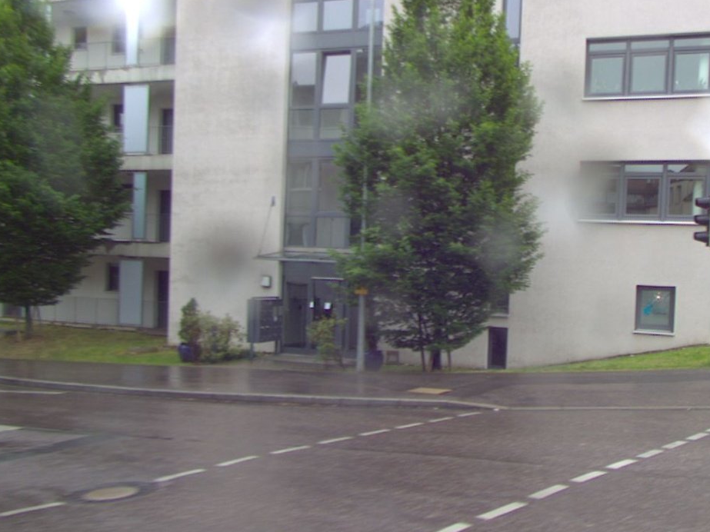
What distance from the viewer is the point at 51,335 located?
24.6 meters

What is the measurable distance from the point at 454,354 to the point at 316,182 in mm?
7750

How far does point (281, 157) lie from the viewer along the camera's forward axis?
864 inches

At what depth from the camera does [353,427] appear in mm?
9806

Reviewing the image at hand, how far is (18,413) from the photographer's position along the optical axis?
39.5 feet

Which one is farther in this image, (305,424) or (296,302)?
(296,302)

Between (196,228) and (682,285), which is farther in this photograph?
(196,228)

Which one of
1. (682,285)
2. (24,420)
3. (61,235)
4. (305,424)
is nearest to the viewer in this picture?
(305,424)

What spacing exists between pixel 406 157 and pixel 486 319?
6532 millimetres

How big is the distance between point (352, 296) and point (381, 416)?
5764 mm

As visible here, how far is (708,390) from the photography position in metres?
11.9

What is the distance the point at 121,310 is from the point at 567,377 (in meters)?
18.3

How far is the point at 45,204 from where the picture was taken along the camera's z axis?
22193 mm

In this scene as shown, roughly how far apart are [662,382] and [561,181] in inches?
280

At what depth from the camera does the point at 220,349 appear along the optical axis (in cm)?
1996

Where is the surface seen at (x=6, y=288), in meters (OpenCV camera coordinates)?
(-10.00, 0.66, 23.11)

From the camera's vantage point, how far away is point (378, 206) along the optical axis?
15827 mm

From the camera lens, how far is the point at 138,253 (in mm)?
27162

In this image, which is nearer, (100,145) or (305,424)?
(305,424)

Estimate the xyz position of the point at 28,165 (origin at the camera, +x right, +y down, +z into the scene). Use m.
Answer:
(-8.95, -2.63, 22.14)

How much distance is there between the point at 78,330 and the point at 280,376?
1285cm

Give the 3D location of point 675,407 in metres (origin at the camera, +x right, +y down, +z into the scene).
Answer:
(4.68, 1.99, 10.72)

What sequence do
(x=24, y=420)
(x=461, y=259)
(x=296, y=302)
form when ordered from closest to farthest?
(x=24, y=420), (x=461, y=259), (x=296, y=302)
